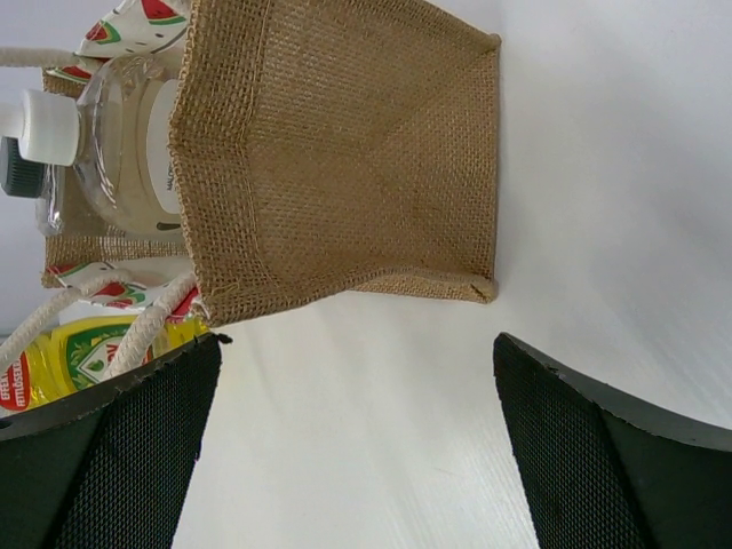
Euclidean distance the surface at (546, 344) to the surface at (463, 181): 9 centimetres
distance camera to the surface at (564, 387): 10 centimetres
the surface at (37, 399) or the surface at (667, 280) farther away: the surface at (37, 399)
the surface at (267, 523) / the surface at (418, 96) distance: 36 centimetres
